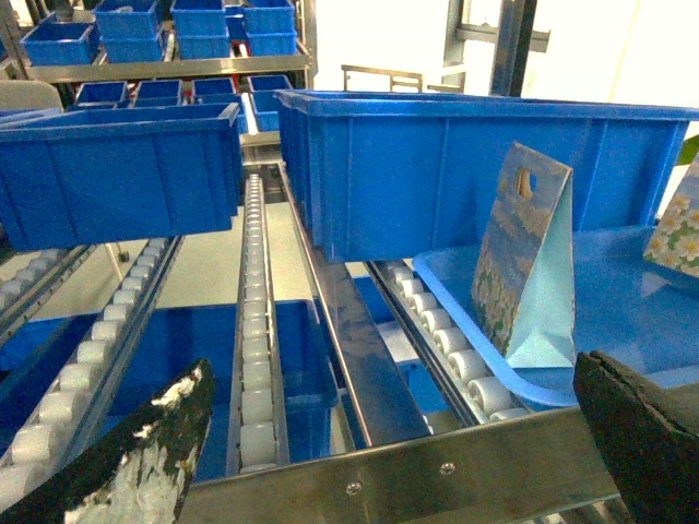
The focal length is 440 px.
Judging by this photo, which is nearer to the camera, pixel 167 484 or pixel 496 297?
pixel 167 484

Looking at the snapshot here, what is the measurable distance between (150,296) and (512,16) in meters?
0.848

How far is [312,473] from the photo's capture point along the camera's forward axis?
234 mm

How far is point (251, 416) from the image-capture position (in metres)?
0.314

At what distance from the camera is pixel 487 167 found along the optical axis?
478 mm

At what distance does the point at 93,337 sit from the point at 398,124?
361mm

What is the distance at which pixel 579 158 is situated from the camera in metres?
0.509

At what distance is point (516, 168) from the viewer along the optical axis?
348mm

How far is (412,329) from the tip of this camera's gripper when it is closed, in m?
0.342

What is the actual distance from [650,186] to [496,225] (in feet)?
1.025

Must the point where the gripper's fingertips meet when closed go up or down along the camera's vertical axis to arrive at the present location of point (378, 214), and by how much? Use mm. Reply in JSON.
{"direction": "up", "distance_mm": 84}

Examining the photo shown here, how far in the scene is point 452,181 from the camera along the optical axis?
47.4 centimetres

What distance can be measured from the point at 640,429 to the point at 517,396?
21.0 cm

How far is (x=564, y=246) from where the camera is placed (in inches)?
11.82

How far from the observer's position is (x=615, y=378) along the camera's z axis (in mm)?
88

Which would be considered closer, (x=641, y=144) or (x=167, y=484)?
(x=167, y=484)

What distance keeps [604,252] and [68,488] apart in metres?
0.578

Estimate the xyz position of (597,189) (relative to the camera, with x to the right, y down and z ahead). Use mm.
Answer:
(288, -101, 534)

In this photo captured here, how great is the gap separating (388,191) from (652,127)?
335 millimetres

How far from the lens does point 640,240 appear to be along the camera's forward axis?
0.532 m

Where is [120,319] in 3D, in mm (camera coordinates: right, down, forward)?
(-250, 49, 453)

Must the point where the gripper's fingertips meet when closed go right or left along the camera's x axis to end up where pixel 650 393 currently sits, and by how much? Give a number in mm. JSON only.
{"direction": "right", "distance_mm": 44}

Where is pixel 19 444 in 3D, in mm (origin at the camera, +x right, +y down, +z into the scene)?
(-231, 117, 294)

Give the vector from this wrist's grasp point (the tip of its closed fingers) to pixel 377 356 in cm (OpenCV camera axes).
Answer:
(0.3, 4.0, 22.5)

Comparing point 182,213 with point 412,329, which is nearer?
point 412,329

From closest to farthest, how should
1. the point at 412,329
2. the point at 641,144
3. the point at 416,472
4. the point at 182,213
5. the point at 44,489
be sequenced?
the point at 44,489 < the point at 416,472 < the point at 412,329 < the point at 641,144 < the point at 182,213

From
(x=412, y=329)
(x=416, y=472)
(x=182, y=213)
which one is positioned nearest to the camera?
(x=416, y=472)
